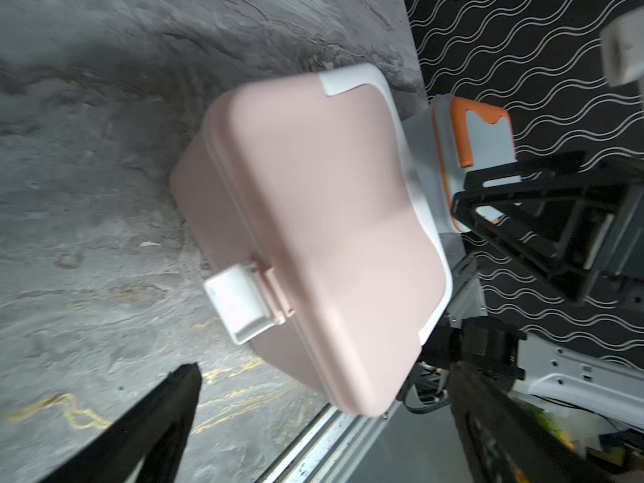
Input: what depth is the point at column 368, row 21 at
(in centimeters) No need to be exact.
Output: 46
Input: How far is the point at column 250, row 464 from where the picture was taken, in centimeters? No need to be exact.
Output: 28
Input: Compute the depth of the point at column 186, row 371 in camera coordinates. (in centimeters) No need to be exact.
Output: 9
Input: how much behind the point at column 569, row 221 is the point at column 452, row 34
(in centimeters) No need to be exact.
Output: 40
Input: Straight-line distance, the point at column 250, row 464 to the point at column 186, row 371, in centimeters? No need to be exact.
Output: 25
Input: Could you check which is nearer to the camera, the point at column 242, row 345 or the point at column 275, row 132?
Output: point at column 275, row 132
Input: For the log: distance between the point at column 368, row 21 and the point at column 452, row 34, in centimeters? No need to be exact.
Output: 23
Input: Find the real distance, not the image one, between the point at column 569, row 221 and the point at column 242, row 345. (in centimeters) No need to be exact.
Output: 28
